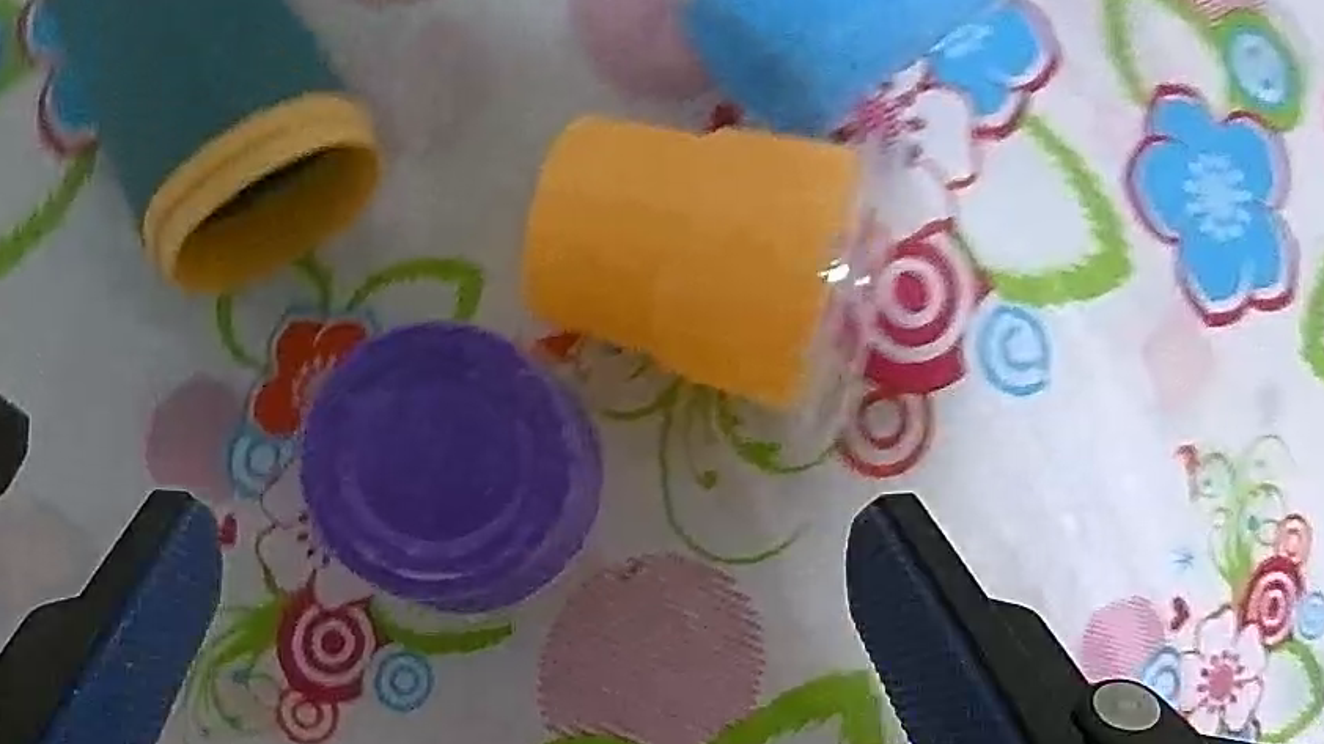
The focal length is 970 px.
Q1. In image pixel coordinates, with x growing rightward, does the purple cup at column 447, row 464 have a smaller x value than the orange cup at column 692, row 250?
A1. yes

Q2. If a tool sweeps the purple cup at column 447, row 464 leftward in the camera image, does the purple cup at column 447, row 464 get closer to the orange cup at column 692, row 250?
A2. no

